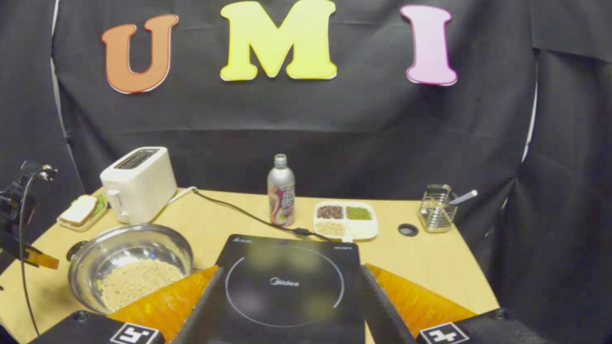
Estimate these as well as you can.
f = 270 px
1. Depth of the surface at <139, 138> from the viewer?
81.0 centimeters
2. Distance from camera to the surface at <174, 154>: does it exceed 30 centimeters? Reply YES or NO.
YES
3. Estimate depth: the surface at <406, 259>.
52.3 centimeters
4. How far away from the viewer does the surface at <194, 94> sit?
75.3 centimeters
